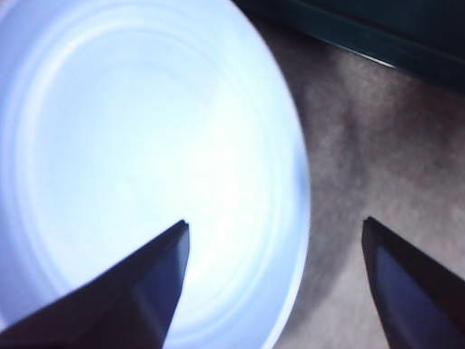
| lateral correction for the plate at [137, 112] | left |
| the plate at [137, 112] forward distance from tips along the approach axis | 8.2 cm |
